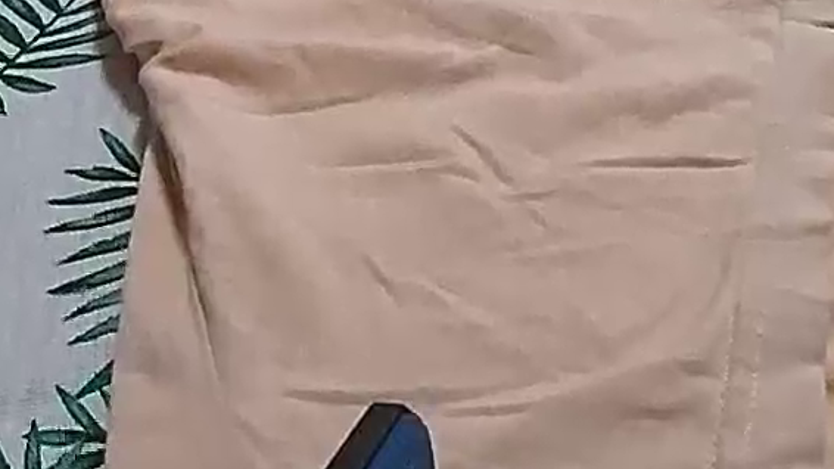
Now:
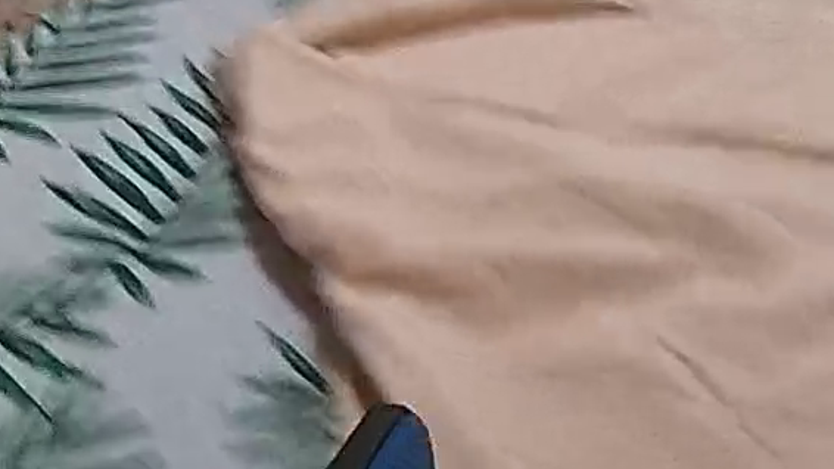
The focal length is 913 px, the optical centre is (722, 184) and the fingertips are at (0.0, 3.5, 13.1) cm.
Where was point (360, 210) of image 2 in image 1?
[198, 17]
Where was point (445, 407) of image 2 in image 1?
[235, 173]
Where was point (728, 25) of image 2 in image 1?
out of view
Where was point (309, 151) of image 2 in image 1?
out of view
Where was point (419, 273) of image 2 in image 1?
[235, 63]
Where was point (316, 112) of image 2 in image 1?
out of view
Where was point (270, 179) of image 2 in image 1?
out of view
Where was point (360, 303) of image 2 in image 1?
[175, 85]
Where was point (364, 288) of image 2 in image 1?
[185, 77]
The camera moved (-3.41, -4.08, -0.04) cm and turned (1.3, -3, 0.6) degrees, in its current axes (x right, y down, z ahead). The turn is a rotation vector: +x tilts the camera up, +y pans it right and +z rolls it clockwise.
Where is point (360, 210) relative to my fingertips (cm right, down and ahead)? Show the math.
Same point in image 1: (198, 17)
Lens distortion: too large to triangulate
Depth ~ 19.6 cm
Right of the camera ~ -8.2 cm
Down from the camera ~ 0.6 cm
From the fingertips = (right, down, depth) - fingertips = (-8.2, 0.6, 19.6) - (0.0, 3.5, 13.1) = (-8.2, -2.9, 6.5) cm
If I closed now, would that point be between the fingertips? no
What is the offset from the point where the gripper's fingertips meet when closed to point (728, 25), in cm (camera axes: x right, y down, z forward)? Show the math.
Same point in image 1: out of view, so can't triangulate
Depth ~ 29.1 cm
Right of the camera = (x - centre x) * depth / focal length = (728 - 722) * 29.1 / 913 = 0.2 cm
Down from the camera = (y - centre y) * depth / focal length = (25 - 184) * 29.1 / 913 = -5.1 cm
From the fingertips = (right, down, depth) - fingertips = (0.2, -5.1, 29.1) - (0.0, 3.5, 13.1) = (0.2, -8.6, 16.0) cm
If I closed now, would that point be between the fingertips? no
